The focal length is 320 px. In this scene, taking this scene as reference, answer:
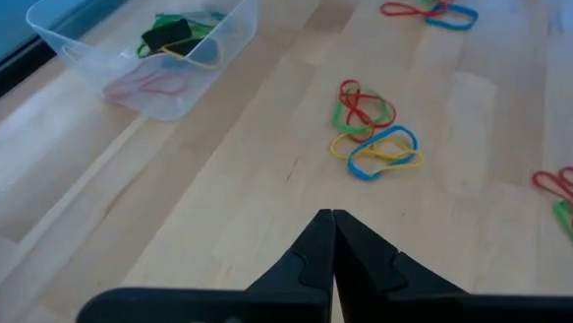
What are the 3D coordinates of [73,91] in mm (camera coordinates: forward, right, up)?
(340, -225, 74)

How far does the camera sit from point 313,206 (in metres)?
0.26

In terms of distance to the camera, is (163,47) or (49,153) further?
(163,47)

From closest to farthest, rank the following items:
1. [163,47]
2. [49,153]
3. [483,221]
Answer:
1. [483,221]
2. [49,153]
3. [163,47]

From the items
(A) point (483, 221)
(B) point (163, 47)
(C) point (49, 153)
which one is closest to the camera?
(A) point (483, 221)

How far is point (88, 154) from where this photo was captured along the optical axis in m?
0.29

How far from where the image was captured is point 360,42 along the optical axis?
0.38 meters

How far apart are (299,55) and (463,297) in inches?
14.29

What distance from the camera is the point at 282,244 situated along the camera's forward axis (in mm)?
247

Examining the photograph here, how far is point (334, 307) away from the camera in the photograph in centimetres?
22.0

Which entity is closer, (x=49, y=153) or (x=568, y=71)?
(x=49, y=153)

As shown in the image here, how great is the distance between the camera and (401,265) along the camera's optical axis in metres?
0.07

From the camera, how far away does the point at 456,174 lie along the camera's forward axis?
281 mm

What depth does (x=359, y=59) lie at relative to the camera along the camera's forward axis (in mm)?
365

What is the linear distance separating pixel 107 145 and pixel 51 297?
135mm

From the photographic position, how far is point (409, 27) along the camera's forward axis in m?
0.40

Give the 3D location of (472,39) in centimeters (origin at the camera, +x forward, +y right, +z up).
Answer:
(38.7, 22.8, 14.9)

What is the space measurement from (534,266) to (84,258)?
344mm

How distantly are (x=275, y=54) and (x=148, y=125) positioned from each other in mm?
161

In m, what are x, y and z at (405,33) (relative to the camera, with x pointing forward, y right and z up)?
(0.392, 0.147, 0.157)

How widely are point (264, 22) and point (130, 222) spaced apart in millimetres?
286

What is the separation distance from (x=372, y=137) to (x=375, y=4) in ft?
0.76

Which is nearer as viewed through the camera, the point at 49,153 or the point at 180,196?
the point at 180,196
